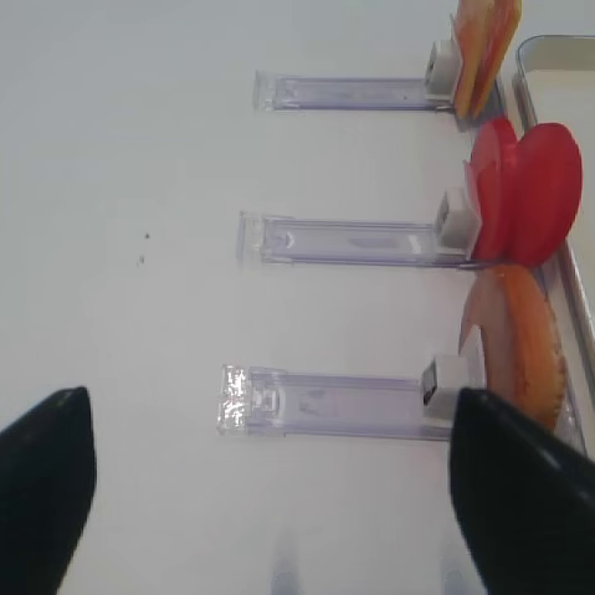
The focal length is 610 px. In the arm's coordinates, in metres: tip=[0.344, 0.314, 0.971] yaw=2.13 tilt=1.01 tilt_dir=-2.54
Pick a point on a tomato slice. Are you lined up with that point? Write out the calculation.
Tomato slice: pixel (493, 160)
Going straight down, the gripper lands at: (297, 586)
Error right in the picture ≈ 0.118 m
Error up in the picture ≈ 0.198 m
Picture right, in the arm's axes = (cos(yaw), sin(yaw)) = (cos(2.13), sin(2.13)) = (-0.531, 0.848)
Picture up, in the arm's axes = (-sin(yaw), cos(yaw)) = (-0.848, -0.531)
Move = error right * picture right + error up * picture up = 0.118 * (-0.531, 0.848) + 0.198 * (-0.848, -0.531) = (-0.231, -0.005) m
New position = tip + move = (0.344, 0.314) + (-0.231, -0.005) = (0.113, 0.309) m
Distance to move = sqrt((-0.231)^2 + (-0.005)^2) = 0.231 m
Lined up (within 0.02 m)? 0.231 >= 0.02, so no
